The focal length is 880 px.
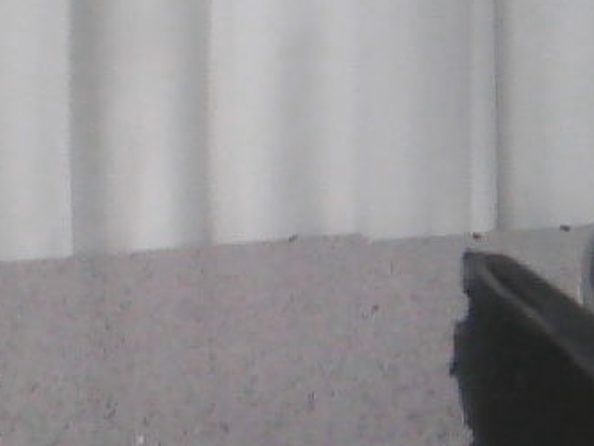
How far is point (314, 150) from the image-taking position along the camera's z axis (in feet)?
1.999

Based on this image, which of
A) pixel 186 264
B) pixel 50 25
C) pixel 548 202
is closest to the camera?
pixel 50 25

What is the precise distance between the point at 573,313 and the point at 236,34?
20.05 inches

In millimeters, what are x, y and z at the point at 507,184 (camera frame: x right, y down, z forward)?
(149, -29, 647)

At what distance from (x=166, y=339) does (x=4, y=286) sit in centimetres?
13.5

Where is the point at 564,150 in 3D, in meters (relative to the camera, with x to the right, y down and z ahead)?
(0.186, -0.052, 0.635)

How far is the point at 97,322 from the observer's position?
0.522 meters

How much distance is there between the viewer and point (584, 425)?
0.087m

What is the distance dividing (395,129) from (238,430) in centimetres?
25.3

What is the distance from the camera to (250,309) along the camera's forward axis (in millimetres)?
535

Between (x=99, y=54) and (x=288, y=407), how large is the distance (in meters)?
0.264

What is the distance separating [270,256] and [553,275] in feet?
0.589

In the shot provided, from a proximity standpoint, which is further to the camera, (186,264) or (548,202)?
(548,202)

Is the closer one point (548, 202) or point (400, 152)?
point (400, 152)

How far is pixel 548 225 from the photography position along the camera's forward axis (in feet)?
2.155

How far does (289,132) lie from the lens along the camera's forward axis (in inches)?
23.78

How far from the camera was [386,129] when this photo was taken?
23.59 inches

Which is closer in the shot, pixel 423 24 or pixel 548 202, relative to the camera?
pixel 423 24

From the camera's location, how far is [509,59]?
0.614 m

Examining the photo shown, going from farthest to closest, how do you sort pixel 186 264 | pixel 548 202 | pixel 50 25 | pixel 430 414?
1. pixel 548 202
2. pixel 186 264
3. pixel 50 25
4. pixel 430 414

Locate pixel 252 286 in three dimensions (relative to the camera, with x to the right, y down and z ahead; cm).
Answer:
(-2.8, 3.9, 56.2)

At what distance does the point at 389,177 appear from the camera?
0.613 meters

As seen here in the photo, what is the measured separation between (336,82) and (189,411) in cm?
25.1
